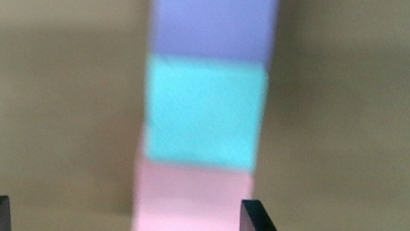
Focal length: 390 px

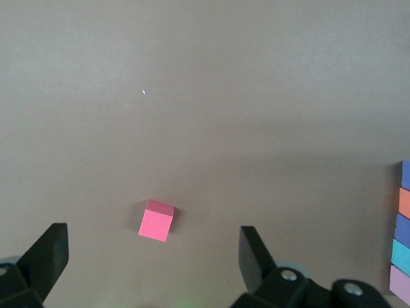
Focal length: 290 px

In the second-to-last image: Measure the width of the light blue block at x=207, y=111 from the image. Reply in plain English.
Just about 6.0 cm.
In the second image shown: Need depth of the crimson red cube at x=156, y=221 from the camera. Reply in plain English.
I'd estimate 61.6 cm.
